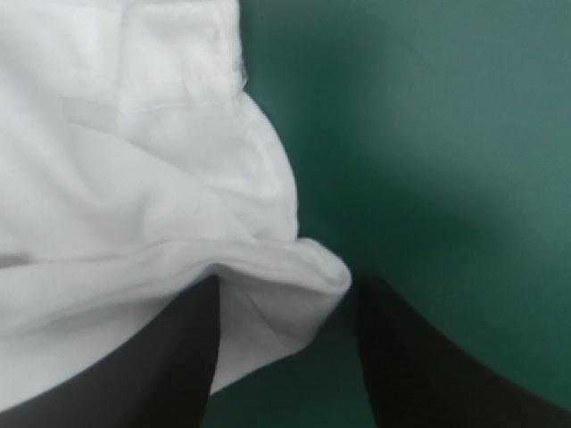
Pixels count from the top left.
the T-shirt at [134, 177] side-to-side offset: Left: 39 mm.
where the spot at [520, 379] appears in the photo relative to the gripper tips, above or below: Below.
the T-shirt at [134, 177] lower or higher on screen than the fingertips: Higher.
